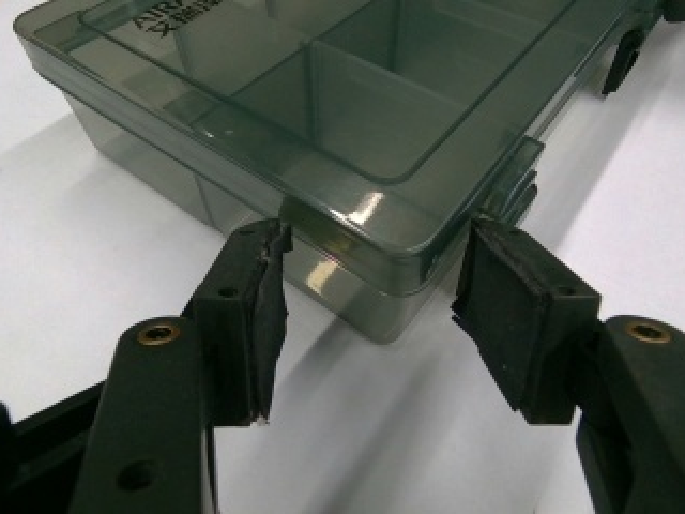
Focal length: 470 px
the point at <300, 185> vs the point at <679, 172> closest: the point at <300, 185>
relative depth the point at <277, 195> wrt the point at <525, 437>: -0.021 m
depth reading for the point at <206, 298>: 0.071 m
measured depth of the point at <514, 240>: 0.087 m
